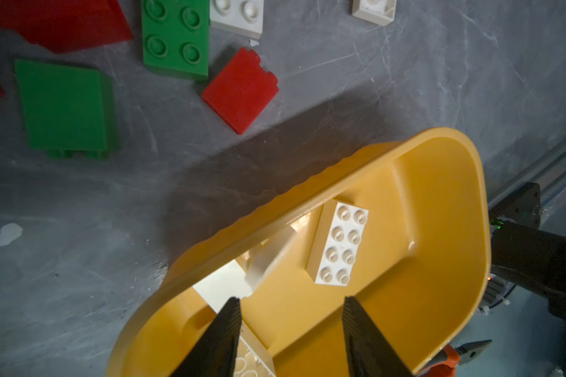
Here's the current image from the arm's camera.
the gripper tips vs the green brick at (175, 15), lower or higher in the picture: lower
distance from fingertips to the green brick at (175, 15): 15.1 cm
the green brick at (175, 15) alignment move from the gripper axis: left: 6.2 cm / up: 11.3 cm
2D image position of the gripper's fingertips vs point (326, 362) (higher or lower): higher
